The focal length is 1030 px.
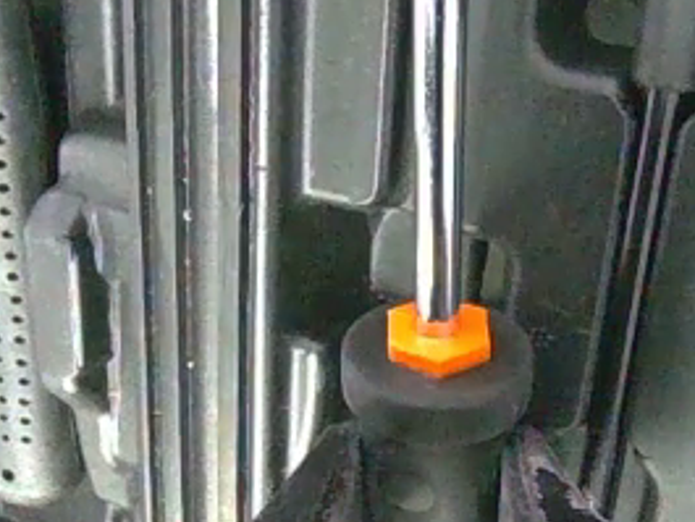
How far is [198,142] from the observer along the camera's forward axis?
6.28 inches

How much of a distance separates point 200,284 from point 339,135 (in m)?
0.035

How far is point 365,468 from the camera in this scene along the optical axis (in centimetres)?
13.4

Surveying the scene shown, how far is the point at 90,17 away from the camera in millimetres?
187

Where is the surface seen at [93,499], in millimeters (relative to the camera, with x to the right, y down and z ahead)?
(-55, 52, 227)

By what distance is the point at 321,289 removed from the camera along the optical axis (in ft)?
0.540

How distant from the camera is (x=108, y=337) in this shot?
0.626 ft

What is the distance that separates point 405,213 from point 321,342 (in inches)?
1.07

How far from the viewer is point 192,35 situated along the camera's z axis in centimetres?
15.4

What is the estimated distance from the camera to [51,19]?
0.624ft

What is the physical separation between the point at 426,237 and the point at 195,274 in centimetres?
5.7

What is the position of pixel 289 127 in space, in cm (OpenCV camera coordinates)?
(-0.8, -2.0, 15.4)

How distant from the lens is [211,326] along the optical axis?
0.551 ft

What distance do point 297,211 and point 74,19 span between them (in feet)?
0.204

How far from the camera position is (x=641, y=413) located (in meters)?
0.140

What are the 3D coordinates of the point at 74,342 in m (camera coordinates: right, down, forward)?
(-0.049, 0.015, 0.189)

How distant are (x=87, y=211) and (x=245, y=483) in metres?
0.055
